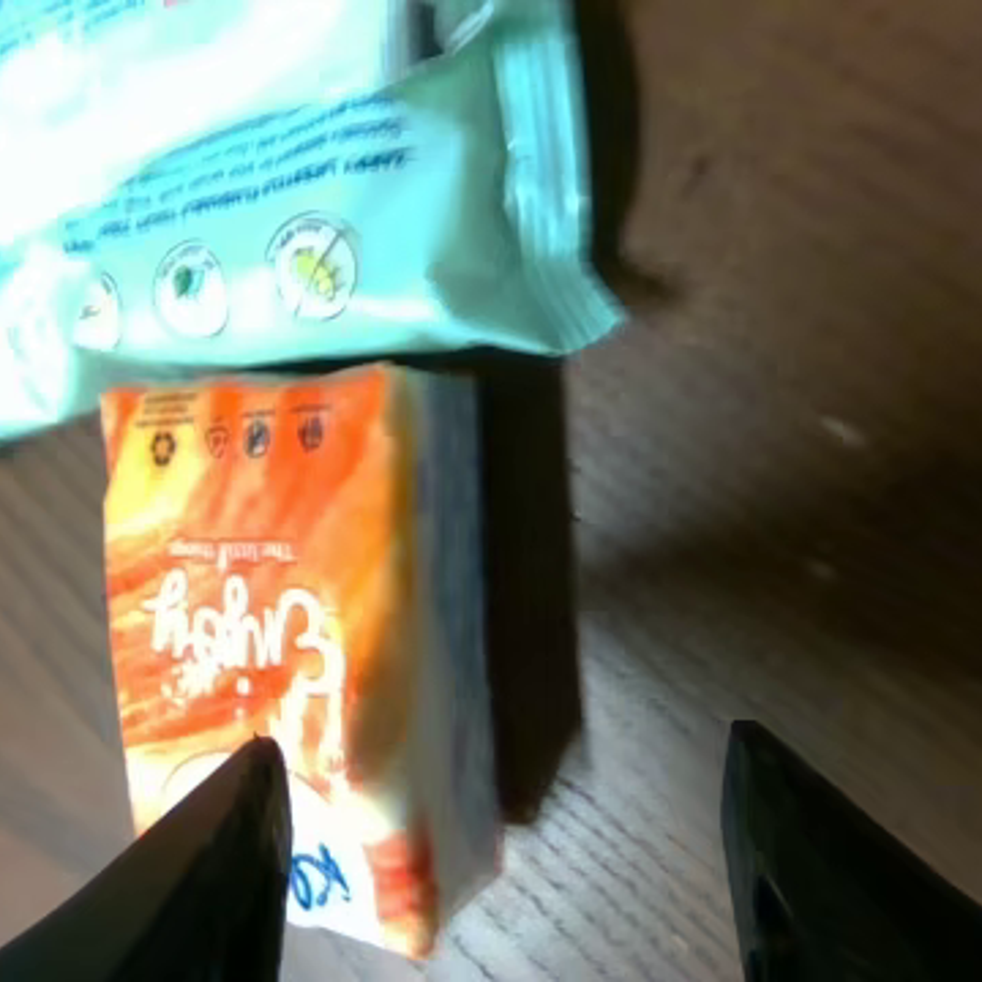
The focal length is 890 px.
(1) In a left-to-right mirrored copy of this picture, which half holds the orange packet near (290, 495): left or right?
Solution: right
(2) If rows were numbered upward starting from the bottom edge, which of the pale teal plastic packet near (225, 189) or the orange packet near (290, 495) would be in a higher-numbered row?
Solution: the pale teal plastic packet
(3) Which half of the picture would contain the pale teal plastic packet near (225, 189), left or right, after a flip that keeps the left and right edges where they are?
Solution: left
